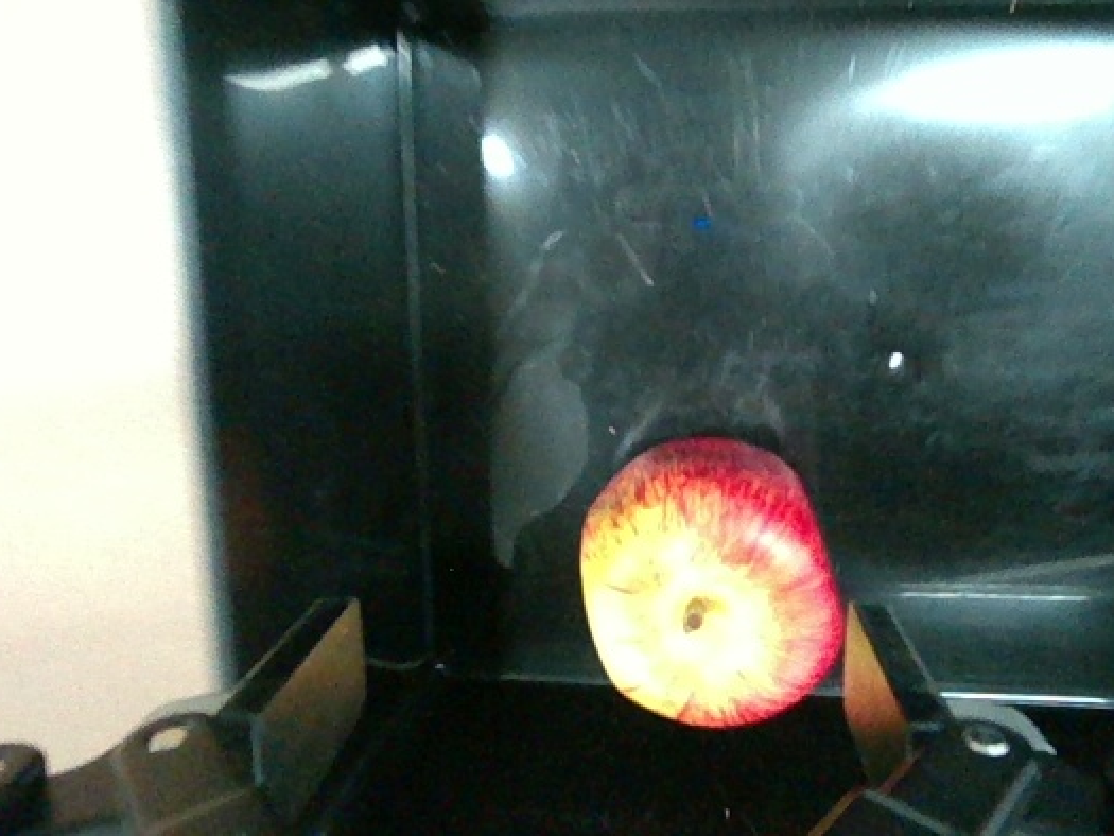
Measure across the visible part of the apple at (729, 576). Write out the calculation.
Real size ≈ 6.2 cm
Endpoints: (586, 620), (823, 549)
Size in pixels = √((823 − 586)² + (620 − 549)²) = 247 px
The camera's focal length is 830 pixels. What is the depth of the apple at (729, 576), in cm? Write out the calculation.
Distance from the camera = focal length × real size ÷ size in pixels = 830 × 6.2 ÷ 247 = 20.8 cm
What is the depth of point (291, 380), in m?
0.196
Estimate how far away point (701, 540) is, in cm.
19.8
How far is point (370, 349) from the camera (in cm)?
23.5
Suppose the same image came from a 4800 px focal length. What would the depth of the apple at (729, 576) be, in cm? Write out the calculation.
Distance from the camera = focal length × real size ÷ size in pixels = 4800 × 6.2 ÷ 247 = 120.5 cm
